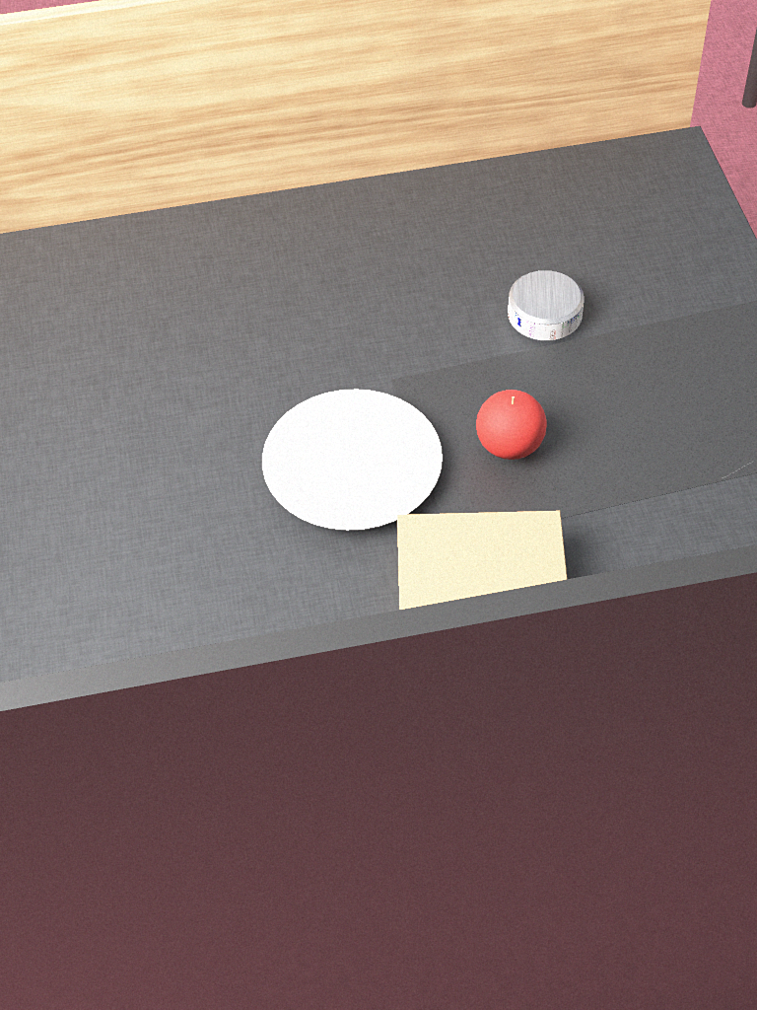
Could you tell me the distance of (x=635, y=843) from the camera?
1278mm

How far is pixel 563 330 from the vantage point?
5.829 feet

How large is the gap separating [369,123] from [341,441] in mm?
488

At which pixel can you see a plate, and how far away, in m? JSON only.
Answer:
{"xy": [352, 459], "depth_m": 1.687}

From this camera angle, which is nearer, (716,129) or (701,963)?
(701,963)

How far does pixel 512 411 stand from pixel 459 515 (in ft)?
0.444

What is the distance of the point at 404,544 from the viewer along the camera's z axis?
5.115 ft

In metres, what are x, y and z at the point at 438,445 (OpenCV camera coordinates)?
(0.063, -0.063, 1.675)

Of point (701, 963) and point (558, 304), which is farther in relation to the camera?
point (558, 304)

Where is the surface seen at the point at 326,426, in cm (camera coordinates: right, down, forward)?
(-5.6, -8.5, 171.2)

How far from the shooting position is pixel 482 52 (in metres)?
1.918

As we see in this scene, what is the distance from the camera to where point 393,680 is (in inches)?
39.29

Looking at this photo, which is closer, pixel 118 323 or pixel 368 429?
pixel 368 429

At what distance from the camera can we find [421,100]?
77.03 inches

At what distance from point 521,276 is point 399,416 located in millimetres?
240

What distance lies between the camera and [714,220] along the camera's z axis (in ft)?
6.239

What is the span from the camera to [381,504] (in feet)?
5.397

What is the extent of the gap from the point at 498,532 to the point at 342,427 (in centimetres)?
24.3
